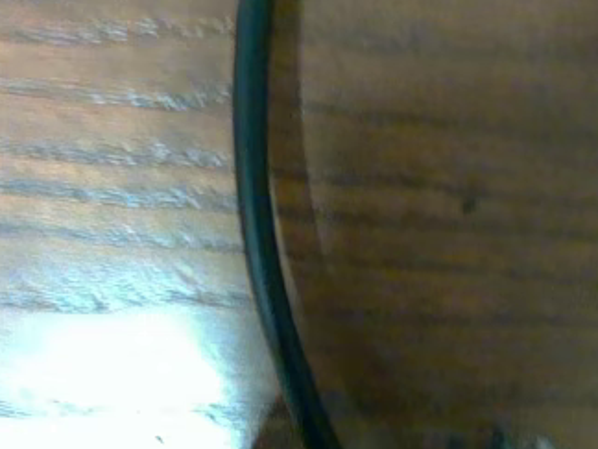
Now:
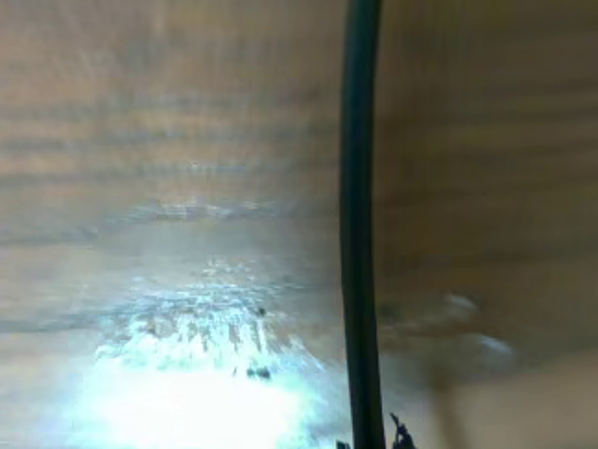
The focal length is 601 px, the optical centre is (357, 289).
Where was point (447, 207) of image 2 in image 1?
[553, 337]
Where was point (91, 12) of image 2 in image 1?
[150, 34]
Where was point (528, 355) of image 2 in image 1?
out of view
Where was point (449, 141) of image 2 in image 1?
[571, 259]
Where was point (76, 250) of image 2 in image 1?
[80, 325]
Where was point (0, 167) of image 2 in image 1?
out of view
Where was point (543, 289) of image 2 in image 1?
out of view
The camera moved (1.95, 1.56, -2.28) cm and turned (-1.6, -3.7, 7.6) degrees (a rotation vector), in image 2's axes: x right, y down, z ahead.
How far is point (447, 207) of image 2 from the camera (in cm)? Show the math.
Same point in image 1: (553, 337)
Lens distortion: small
With the camera's turn undone = (553, 337) rotated by (1.6, 3.7, -7.6) degrees = (600, 292)
Disparity in x = 600 - 447 = 153 px
Pixels from centre = 600 - 357 = 243 px
Depth = (focal length * move right - pixels from centre * move ahead) / disparity = (601 * 1.95 - 243 * (-2.28)) / 153 = (1171.95 - (-554.04)) / 153 = 1725.99 / 153 = 11.3 cm
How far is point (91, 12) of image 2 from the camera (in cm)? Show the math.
Same point in image 1: (150, 34)
Lens distortion: small
With the camera's turn undone = (150, 34) rotated by (1.6, 3.7, -7.6) degrees = (158, 47)
Disparity in x = 158 - 91 = 67 px
Pixels from centre = 158 - 357 = -199 px
Depth = (focal length * move right - pixels from centre * move ahead) / disparity = (601 * 1.95 - (-199) * (-2.28)) / 67 = (1171.95 - 453.72) / 67 = 718.23 / 67 = 10.7 cm
